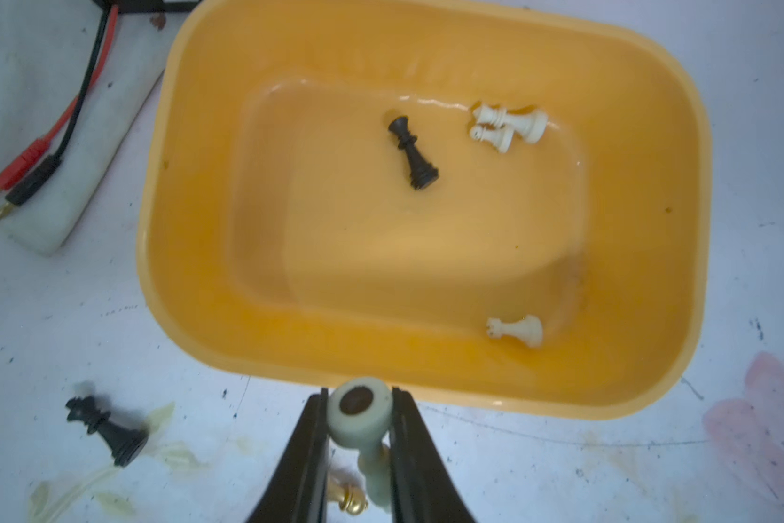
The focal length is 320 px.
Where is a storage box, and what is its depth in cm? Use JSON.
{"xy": [636, 203], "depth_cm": 16.8}
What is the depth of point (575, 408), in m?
0.132
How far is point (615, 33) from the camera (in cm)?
14.4
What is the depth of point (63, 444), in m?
0.185
